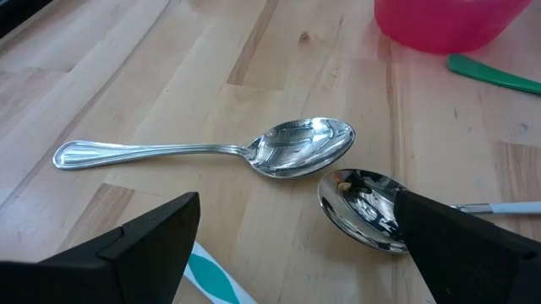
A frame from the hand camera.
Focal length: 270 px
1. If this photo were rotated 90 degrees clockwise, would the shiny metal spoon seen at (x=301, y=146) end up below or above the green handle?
above
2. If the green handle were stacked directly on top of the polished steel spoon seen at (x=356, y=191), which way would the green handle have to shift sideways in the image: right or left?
left
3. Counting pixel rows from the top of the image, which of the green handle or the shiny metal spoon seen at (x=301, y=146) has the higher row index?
the shiny metal spoon
